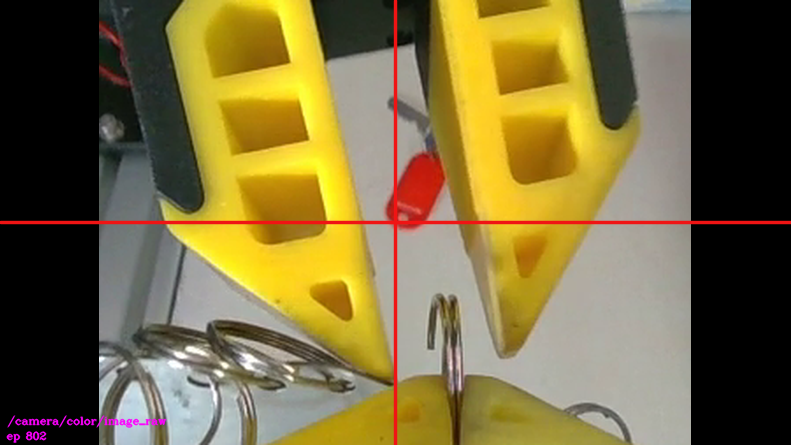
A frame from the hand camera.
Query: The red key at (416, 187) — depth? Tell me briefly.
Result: Approximately 35.3cm.
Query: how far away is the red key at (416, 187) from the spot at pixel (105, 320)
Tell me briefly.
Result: Around 15.7cm, point to point.
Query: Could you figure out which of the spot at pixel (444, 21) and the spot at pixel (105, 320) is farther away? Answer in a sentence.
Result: The spot at pixel (105, 320) sits farther back.
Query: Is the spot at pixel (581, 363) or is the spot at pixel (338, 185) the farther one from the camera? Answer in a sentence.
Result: That's the spot at pixel (581, 363).
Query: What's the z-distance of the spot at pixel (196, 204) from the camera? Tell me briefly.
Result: About 9.5cm from the camera.
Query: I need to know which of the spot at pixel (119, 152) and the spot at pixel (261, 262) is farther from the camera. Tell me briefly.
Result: the spot at pixel (119, 152)
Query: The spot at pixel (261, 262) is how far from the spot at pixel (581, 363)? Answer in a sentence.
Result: It comes to 24.2cm.
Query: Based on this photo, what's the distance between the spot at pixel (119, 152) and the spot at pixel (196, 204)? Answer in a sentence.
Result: It comes to 30.3cm.
